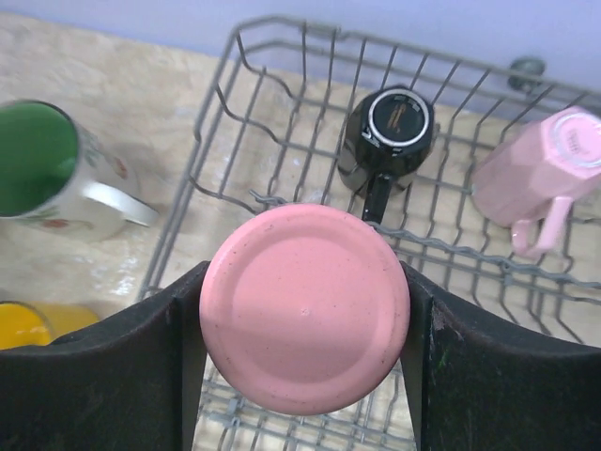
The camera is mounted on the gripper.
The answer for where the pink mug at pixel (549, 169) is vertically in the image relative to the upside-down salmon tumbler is up.
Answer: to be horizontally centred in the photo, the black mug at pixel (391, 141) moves left.
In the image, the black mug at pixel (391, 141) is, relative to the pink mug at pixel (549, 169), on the left.
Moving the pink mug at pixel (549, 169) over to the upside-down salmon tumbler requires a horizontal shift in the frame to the left.
